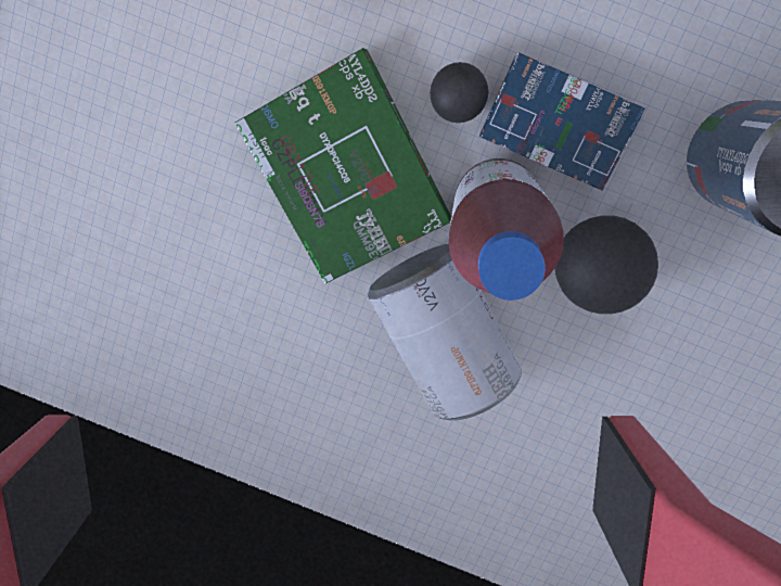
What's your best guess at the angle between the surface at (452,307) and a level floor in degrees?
31

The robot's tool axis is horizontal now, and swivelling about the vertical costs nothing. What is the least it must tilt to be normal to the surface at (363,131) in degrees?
90

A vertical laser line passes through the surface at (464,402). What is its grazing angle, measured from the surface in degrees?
84

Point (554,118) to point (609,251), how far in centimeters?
9.7

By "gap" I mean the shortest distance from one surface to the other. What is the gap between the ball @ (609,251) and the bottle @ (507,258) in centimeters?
1.9

